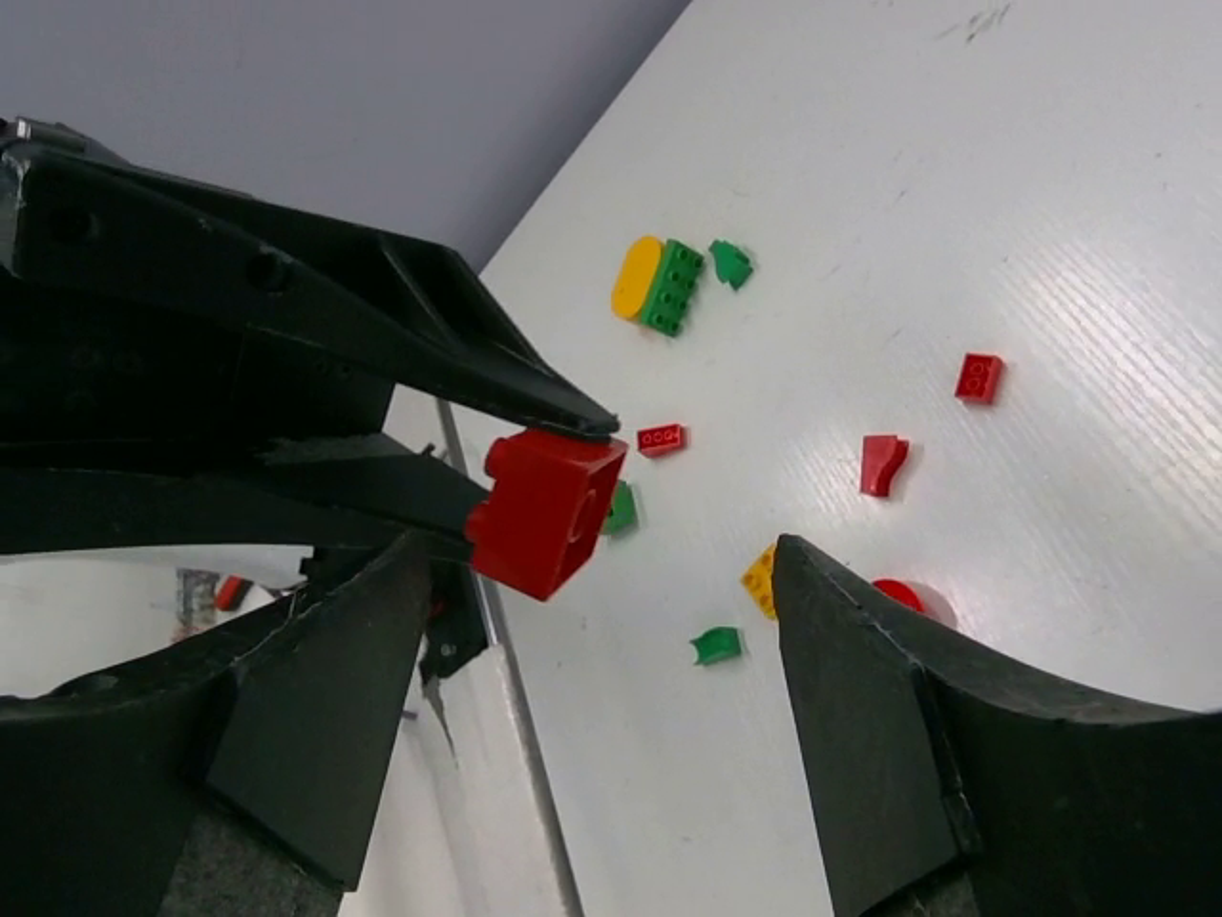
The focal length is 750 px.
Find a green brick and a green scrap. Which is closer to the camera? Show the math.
Green brick: pixel (673, 287), depth ~ 53.5 cm
Green scrap: pixel (718, 644), depth ~ 45.7 cm
Depths: 45.7 < 53.5
Answer: green scrap
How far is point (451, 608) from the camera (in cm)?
66.9
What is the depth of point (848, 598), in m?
0.105
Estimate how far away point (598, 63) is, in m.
0.675
